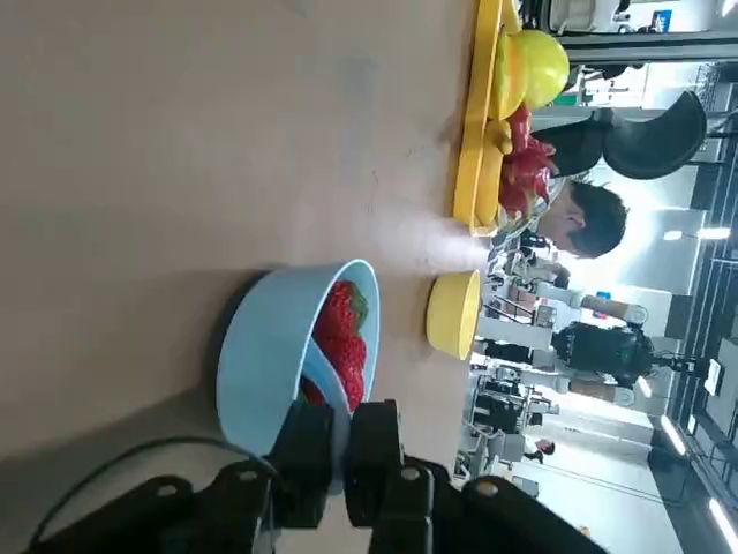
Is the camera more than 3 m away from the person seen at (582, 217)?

no

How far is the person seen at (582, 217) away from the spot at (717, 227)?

6.50 m

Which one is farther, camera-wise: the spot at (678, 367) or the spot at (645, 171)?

the spot at (678, 367)

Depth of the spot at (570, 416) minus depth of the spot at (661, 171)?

5.93 m

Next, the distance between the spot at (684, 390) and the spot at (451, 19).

7.54 m

